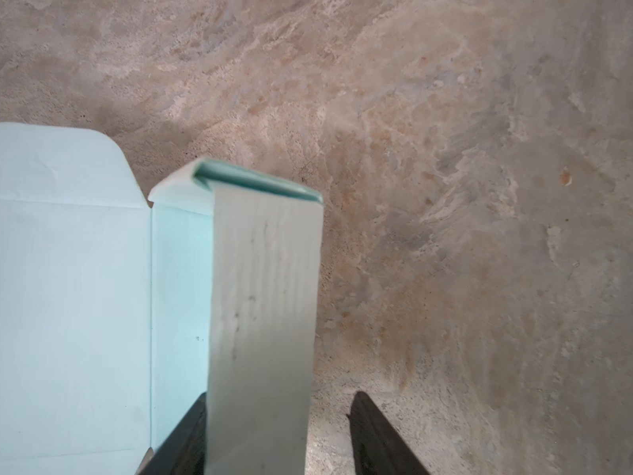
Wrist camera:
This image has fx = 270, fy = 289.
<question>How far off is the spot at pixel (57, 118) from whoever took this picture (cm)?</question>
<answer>about 21.2 centimetres</answer>
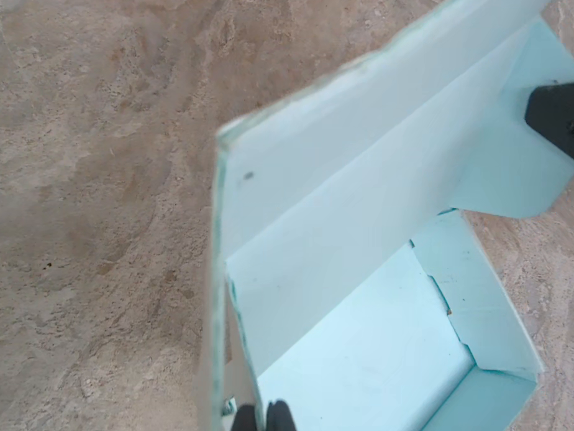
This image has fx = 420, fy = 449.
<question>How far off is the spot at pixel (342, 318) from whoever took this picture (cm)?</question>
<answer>about 24.8 centimetres</answer>
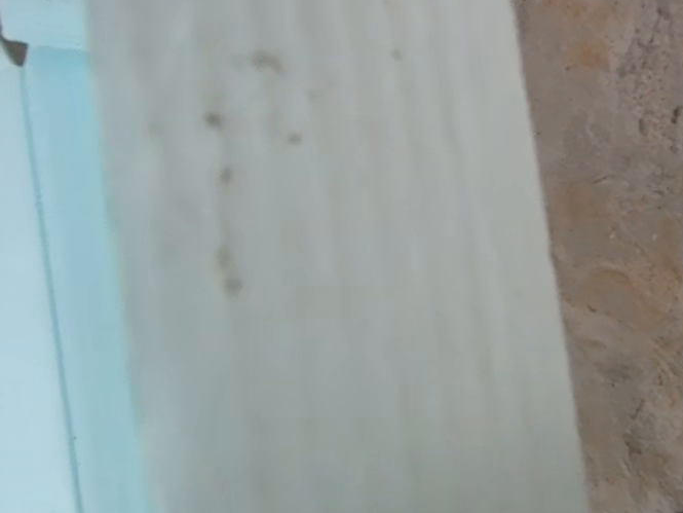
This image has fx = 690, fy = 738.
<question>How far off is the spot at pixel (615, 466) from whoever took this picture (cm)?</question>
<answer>about 14.4 centimetres</answer>
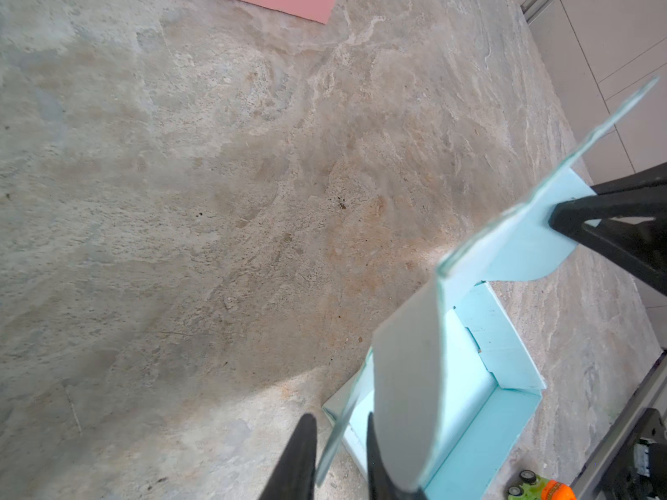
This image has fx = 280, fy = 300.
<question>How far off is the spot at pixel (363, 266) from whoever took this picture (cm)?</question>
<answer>about 24.3 centimetres</answer>
